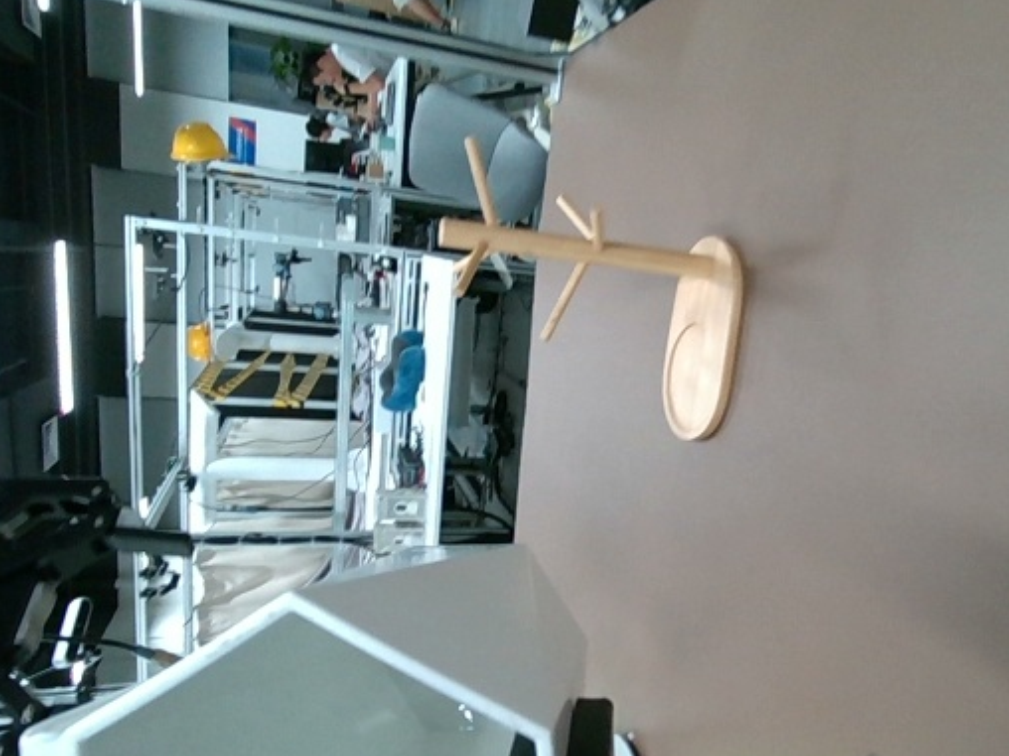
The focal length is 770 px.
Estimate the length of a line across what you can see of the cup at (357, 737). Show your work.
Real span: about 9.9 cm
Endpoints: (22, 741), (568, 736)
Apparent span = sqrt((568 - 22)^2 + (741 - 736)^2) = 546 px
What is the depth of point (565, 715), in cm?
14.1
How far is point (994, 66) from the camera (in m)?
0.496
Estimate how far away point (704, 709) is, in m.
0.852
